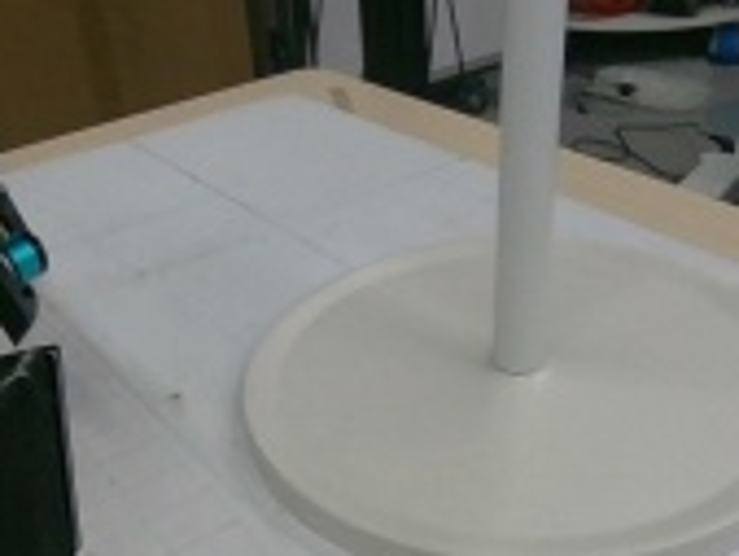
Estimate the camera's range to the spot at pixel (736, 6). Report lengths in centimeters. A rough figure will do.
Approximately 319 centimeters.
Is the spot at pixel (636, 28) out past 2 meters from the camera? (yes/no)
yes
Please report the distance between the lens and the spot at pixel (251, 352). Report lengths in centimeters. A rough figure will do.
Close to 40 centimeters.
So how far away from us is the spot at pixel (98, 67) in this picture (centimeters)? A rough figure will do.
Its depth is about 194 centimeters.
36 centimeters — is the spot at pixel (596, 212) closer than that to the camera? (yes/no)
no
